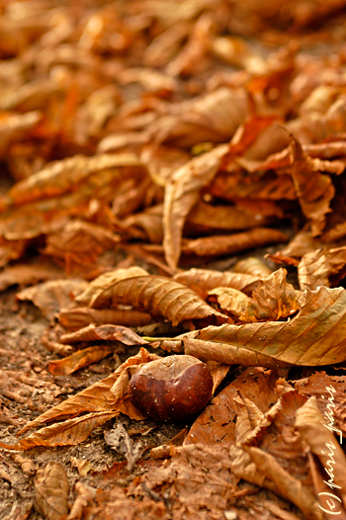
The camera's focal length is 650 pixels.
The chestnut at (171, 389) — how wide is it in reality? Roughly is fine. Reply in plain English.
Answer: Around 3 centimetres, I'd say.
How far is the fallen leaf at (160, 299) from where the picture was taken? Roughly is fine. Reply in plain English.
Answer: 29 centimetres, roughly.
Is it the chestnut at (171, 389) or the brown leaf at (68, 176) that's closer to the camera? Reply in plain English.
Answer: I'd say the chestnut.
